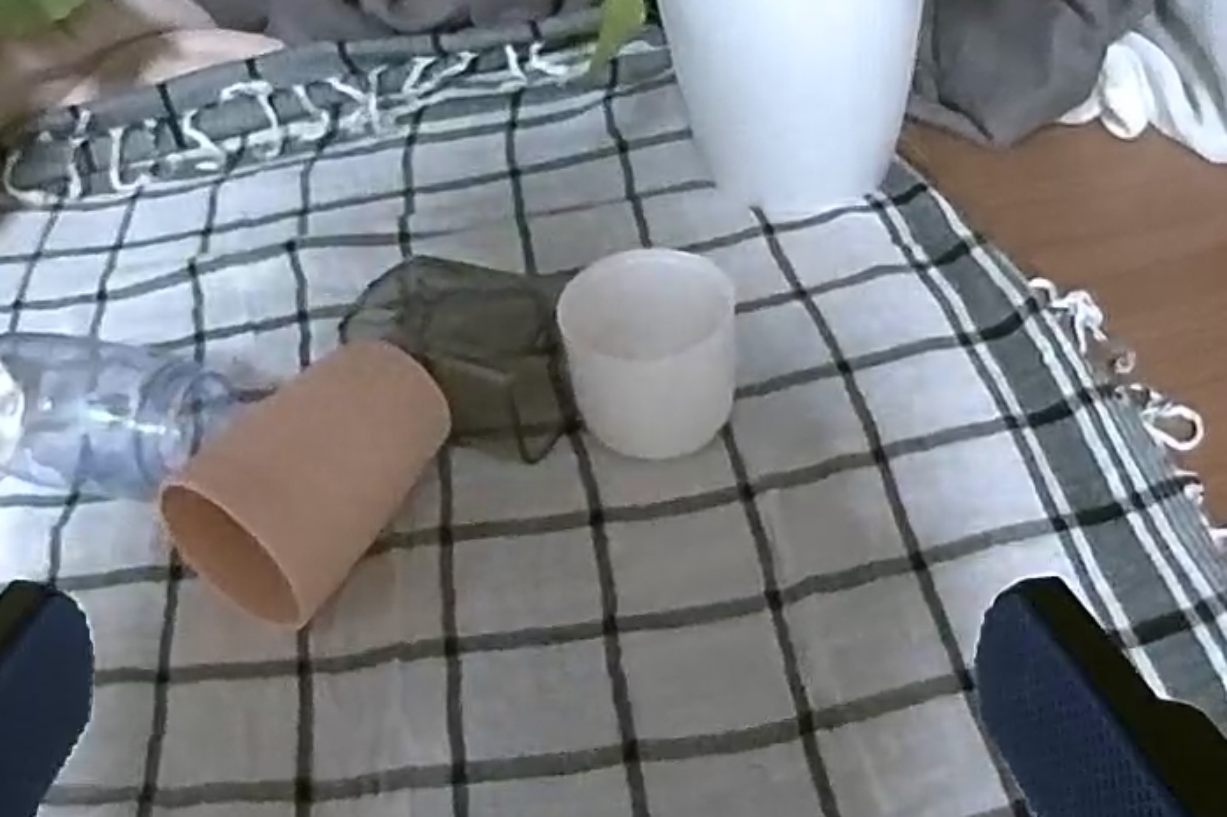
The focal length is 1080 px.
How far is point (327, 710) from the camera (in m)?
0.357
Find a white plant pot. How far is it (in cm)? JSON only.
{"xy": [795, 41], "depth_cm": 47.4}
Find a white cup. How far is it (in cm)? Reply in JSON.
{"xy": [649, 318], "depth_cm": 40.8}
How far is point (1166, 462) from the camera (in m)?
0.370
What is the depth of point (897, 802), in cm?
29.6
